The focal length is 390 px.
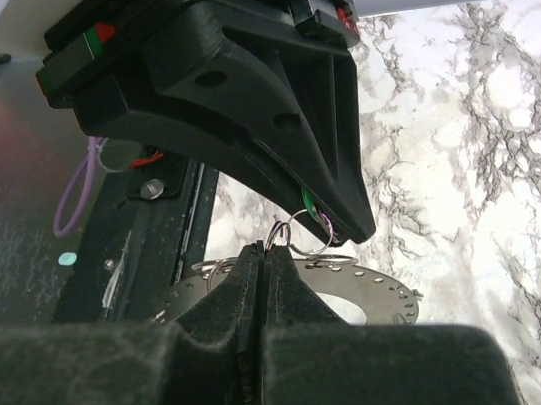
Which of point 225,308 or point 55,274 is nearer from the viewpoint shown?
point 225,308

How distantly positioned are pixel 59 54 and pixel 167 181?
15.23 inches

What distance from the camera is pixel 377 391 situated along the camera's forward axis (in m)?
0.029

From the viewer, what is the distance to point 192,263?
0.421 metres

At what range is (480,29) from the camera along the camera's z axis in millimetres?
529

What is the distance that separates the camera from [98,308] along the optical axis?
40.7cm

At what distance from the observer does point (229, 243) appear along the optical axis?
421 mm

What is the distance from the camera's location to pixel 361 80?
0.522 m

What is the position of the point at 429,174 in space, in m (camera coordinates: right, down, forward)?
(0.171, -0.030, 0.414)

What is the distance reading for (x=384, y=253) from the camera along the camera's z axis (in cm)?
37.3

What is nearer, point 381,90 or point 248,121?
point 248,121

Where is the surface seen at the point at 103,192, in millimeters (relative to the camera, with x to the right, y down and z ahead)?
(-211, -13, 503)

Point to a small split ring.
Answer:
[300, 234]

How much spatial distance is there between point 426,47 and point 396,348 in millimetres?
587

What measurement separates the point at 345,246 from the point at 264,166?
26.4 centimetres

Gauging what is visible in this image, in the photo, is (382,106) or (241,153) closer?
(241,153)

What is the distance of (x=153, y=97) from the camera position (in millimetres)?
107

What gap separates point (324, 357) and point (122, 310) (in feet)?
1.356
